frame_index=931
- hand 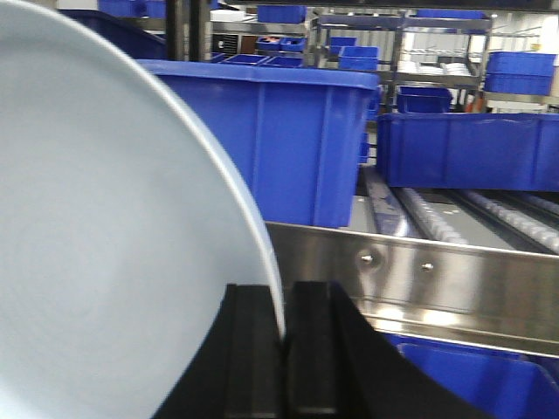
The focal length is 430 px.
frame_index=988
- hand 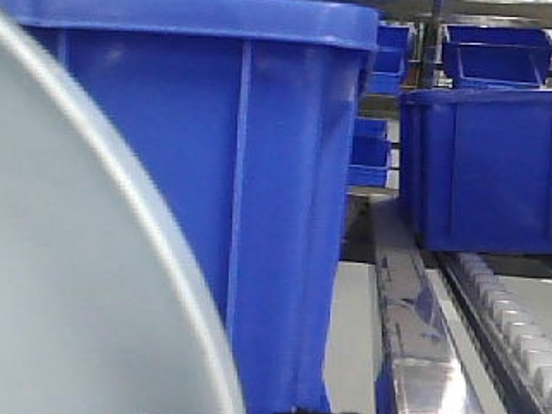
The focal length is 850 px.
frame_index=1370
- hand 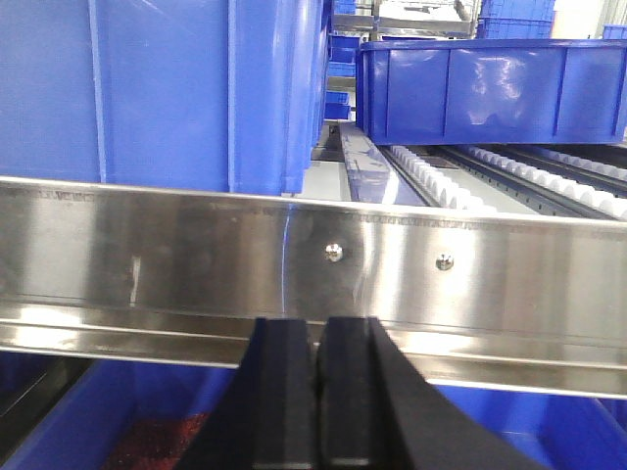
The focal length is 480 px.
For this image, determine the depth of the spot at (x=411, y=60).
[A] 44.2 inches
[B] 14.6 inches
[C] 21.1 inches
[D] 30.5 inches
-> [D]
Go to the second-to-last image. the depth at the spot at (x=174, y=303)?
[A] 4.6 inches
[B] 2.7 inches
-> [A]
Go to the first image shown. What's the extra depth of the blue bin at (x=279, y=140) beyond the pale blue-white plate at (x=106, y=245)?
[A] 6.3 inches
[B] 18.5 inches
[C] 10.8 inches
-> [C]
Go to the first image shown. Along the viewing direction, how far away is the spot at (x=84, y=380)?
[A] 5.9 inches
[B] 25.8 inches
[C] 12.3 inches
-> [A]
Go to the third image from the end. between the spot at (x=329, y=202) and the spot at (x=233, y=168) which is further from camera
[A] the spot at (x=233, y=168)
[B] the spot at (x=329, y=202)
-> [B]
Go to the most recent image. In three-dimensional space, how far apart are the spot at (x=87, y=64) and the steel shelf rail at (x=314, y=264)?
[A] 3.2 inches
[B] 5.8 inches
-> [B]
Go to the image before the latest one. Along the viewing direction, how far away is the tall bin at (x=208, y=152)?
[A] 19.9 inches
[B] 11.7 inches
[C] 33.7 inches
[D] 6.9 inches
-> [B]
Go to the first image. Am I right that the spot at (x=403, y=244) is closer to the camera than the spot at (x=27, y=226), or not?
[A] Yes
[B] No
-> [B]
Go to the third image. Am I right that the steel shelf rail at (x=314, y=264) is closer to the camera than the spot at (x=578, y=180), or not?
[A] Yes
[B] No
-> [A]
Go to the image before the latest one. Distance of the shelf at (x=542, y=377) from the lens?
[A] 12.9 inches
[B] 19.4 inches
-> [B]
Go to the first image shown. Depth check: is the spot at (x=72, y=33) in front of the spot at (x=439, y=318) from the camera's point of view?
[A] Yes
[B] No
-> [A]
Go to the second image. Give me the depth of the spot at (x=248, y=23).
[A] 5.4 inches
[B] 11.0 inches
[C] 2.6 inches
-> [B]
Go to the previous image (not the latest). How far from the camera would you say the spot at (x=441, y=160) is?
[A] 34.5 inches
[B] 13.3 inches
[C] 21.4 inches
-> [A]
